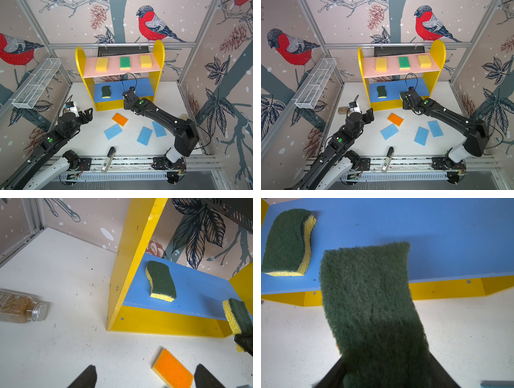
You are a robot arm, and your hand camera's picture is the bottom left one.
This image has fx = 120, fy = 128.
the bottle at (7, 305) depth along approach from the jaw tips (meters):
0.161
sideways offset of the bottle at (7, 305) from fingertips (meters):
0.282 left
